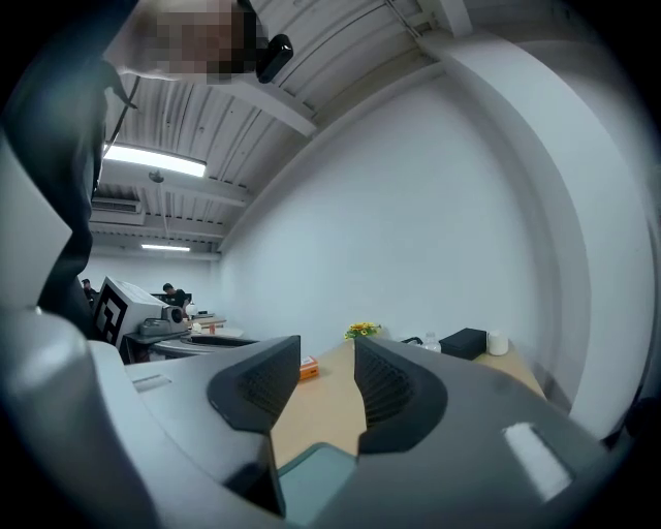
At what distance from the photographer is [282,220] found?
171.4cm

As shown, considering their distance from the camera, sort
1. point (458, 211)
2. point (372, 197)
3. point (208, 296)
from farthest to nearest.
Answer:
point (208, 296) → point (372, 197) → point (458, 211)

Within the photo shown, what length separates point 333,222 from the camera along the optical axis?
1237 millimetres

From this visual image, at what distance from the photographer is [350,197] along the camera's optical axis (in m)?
1.142

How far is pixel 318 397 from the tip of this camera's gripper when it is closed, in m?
0.588

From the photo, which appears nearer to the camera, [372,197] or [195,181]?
[372,197]

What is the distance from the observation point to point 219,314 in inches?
131.80

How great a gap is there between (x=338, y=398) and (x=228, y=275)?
324.1 cm

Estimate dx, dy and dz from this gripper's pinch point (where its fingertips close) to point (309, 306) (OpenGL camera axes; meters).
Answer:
(-0.187, -0.356, -1.251)

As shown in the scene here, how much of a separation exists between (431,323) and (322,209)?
3.843 ft

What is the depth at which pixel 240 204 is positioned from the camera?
220.2 cm

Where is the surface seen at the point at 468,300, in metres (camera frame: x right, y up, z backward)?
(0.708, -0.203, -0.634)

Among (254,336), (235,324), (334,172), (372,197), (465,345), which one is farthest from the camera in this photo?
(235,324)

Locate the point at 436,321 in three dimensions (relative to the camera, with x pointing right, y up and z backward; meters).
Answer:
(0.581, -0.336, -0.729)

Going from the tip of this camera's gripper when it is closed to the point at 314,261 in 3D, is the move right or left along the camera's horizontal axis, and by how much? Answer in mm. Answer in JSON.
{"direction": "left", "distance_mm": 136}

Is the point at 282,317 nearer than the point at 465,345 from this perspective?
No

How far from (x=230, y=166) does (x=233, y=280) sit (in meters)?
1.966

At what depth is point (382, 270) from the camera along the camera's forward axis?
0.960 meters

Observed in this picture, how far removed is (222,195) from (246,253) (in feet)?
3.168

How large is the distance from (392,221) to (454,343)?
746 mm

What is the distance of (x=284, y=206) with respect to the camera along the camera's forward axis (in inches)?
67.18

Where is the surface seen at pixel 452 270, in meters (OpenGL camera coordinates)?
(0.647, -0.050, -0.701)

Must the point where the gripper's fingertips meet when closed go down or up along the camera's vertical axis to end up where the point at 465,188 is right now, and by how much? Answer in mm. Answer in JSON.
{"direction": "up", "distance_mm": 454}

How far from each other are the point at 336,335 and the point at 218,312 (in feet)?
12.532

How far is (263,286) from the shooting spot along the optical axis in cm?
190.1

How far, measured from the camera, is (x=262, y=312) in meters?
1.902

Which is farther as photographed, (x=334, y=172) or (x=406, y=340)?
(x=334, y=172)
